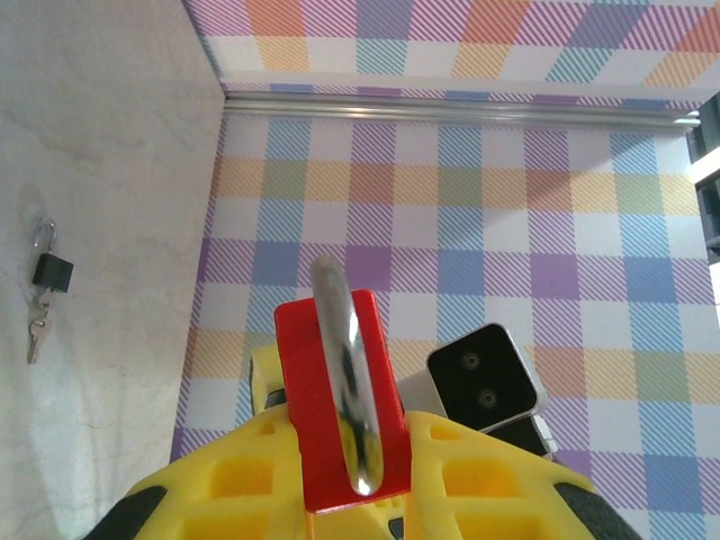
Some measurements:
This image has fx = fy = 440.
The depth of the surface at (x=340, y=413) is 7.4 centimetres.
The depth of the surface at (x=451, y=221) exceeds that of the surface at (x=467, y=379) by 66.5 centimetres.
By my estimate, the surface at (x=239, y=262) is 84.7 centimetres from the camera.
